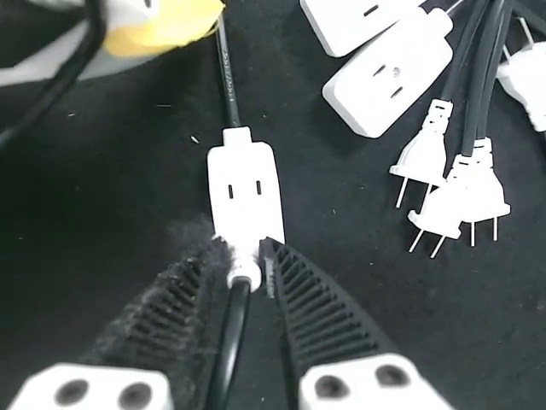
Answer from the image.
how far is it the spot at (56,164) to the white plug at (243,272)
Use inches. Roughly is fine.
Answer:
Just about 4in.
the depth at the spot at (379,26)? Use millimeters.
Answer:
Maybe 151mm.
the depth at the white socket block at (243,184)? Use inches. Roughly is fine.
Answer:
Roughly 6in.
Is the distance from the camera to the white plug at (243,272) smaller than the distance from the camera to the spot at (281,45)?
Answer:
Yes.
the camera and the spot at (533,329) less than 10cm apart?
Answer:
No.
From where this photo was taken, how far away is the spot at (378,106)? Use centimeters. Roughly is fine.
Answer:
It's about 16cm away.
